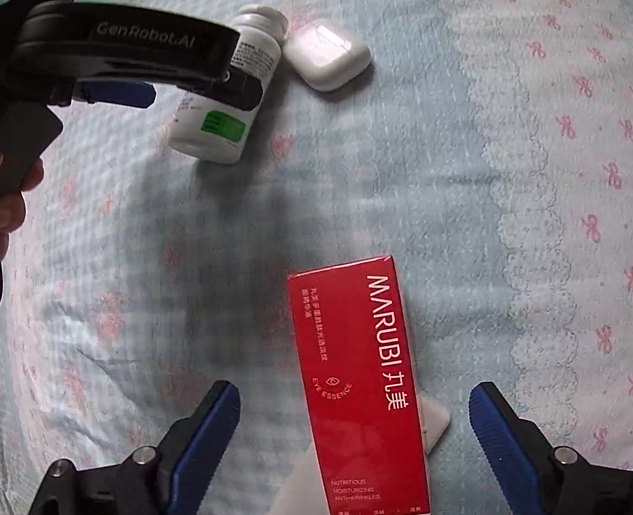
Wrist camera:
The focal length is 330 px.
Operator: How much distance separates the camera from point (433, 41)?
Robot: Looks like 17.2 cm.
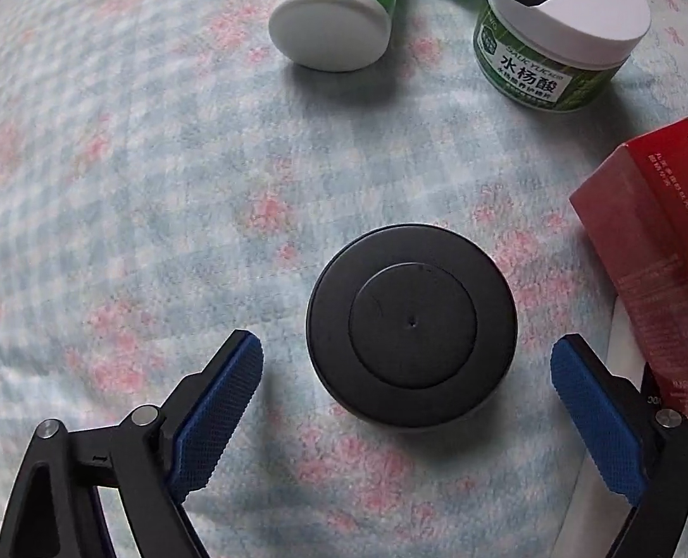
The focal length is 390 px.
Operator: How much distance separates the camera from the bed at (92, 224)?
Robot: Looks like 14.5 cm.
